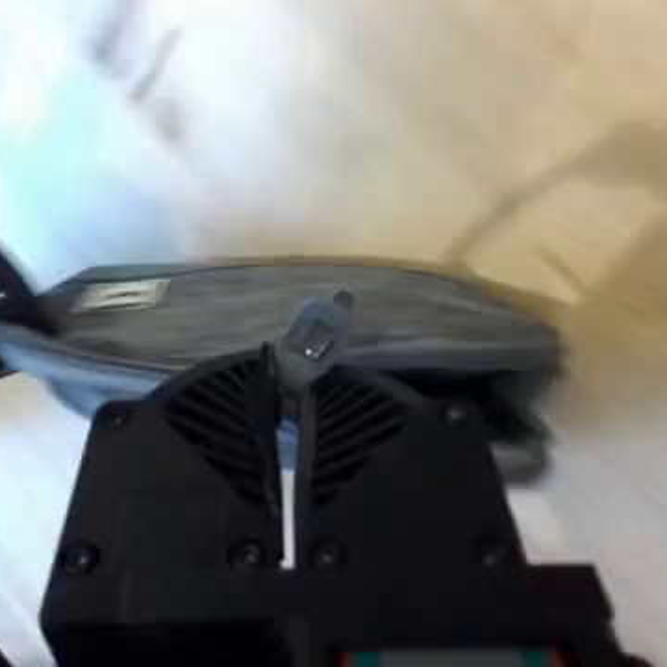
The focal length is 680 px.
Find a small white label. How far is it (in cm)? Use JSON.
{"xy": [136, 295], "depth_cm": 30.7}
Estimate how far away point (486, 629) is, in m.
0.10
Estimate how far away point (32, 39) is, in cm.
38.1
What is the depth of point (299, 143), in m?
0.33
